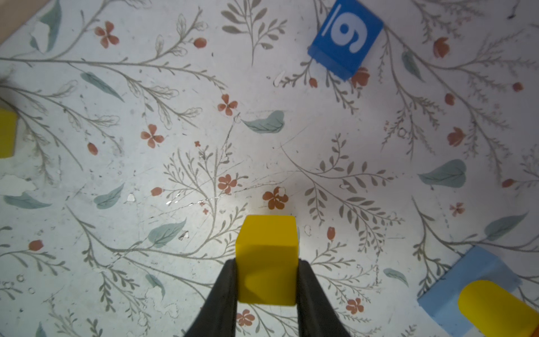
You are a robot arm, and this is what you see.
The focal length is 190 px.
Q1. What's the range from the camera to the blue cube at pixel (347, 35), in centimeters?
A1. 10.4

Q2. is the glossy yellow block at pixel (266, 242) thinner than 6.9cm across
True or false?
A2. True.

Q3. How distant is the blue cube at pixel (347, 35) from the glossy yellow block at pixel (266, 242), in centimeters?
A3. 11.1

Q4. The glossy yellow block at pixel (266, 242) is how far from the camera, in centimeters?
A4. 8.6

